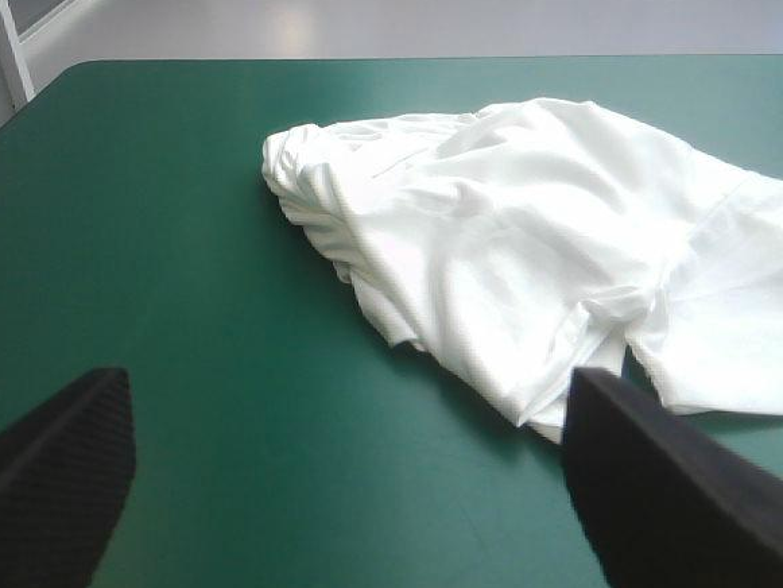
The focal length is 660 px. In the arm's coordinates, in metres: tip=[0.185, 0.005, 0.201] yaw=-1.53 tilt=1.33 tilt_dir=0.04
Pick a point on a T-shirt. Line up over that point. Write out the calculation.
T-shirt: at (527, 238)
Where the gripper would land: below the image
Error right in the image ≈ 0.102 m
Error up in the image ≈ 0.229 m
Image right, in the arm's axes = (cos(yaw), sin(yaw)) = (cos(-1.53), sin(-1.53)) = (0.041, -0.999)
Image up, in the arm's axes = (-sin(yaw), cos(yaw)) = (0.999, 0.041)
Move = error right · image right + error up · image up = 0.102 · (0.041, -0.999) + 0.229 · (0.999, 0.041) = (0.233, -0.093) m
Target = tip + move = (0.185, 0.005) + (0.233, -0.093) = (0.418, -0.088) m
Length of the move = √(0.233² + (-0.093)²) = 0.251 m
Lined up already (within 0.02 m)? 0.251 ≥ 0.02, so no
